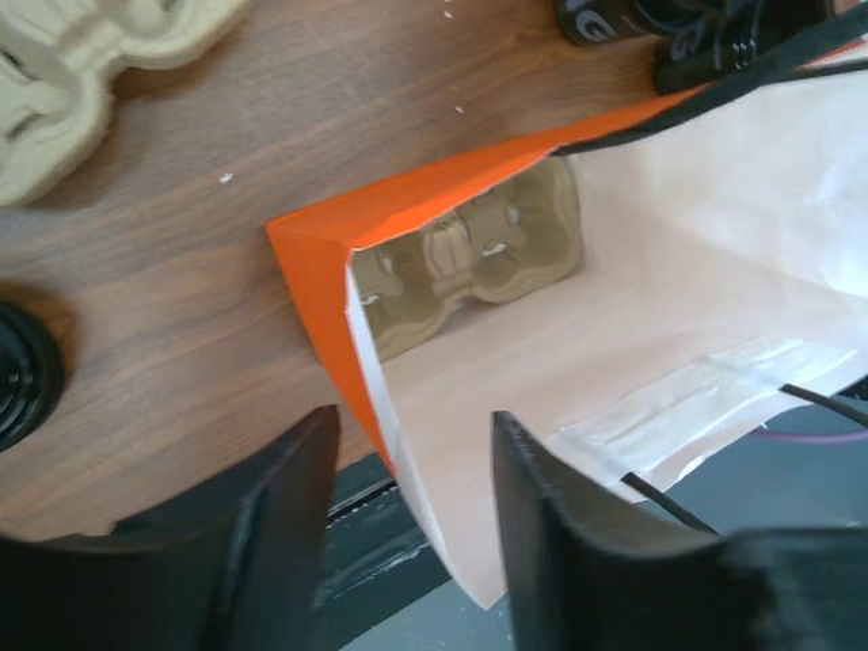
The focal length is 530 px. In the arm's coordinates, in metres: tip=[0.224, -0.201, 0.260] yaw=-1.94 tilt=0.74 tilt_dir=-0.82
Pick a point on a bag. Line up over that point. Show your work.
Bag: at (715, 290)
Spot straight below the gripper: (296, 302)
Offset right in the image ≈ 0.166 m
Offset up in the image ≈ 0.026 m
Image right, in the arm's axes = (cos(yaw), sin(yaw)) = (cos(-1.94), sin(-1.94)) = (-0.361, -0.933)
Image up, in the arm's axes = (-sin(yaw), cos(yaw)) = (0.933, -0.361)
Move = offset right × image right + offset up × image up = 0.166 × (-0.361, -0.933) + 0.026 × (0.933, -0.361) = (-0.036, -0.164) m
Goal = tip + move = (0.224, -0.201) + (-0.036, -0.164) = (0.188, -0.365) m
Length of the move = √((-0.036)² + (-0.164)²) = 0.168 m
Already lined up (within 0.02 m)? 0.168 ≥ 0.02, so no
